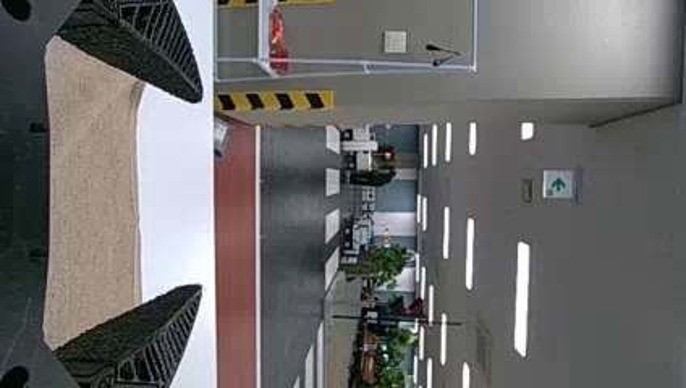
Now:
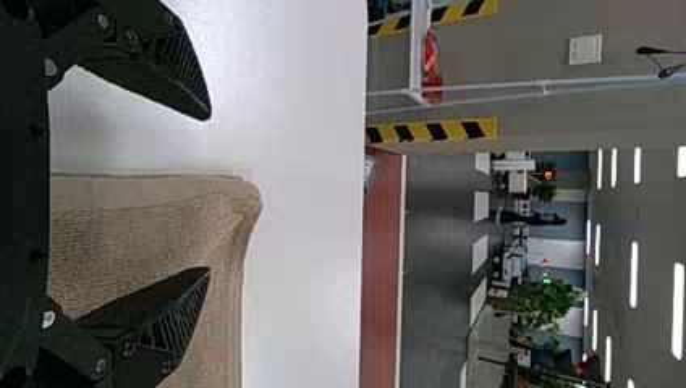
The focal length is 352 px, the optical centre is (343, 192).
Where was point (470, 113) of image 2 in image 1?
[311, 86]
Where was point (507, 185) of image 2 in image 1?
[355, 164]
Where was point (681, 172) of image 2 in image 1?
[472, 150]
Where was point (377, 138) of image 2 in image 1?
[231, 105]
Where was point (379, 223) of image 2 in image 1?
[235, 190]
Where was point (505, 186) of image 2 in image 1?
[354, 165]
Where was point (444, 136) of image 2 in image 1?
[290, 105]
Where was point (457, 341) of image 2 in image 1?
[313, 305]
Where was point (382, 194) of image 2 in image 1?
[237, 163]
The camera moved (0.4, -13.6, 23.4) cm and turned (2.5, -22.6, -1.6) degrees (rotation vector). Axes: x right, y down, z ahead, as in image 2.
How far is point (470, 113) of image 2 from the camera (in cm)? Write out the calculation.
Match in image 1: (311, 86)
Lens distortion: small
Without the rotation = (311, 86) rotated by (-2.5, 22.6, 1.6) degrees = (456, 99)
Shift in x = 456 - 470 = -14 px
Pixels from centre = 456 - 343 = 113 px
Depth = (focal length * move right - pixels from centre * move ahead) / shift = (352 * 0.4 - 113 * 23.4) / (-14) = (140.8 - 2644.2) / (-14) = -2503.4 / (-14) = 178.8 cm
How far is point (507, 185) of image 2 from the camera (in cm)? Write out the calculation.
Match in image 1: (355, 164)
Lens distortion: small
Without the rotation = (355, 164) rotated by (-2.5, 22.6, 1.6) degrees = (504, 180)
Shift in y = 180 - 185 = -5 px, too small to triangulate
Depth by eye: about 960.6 cm
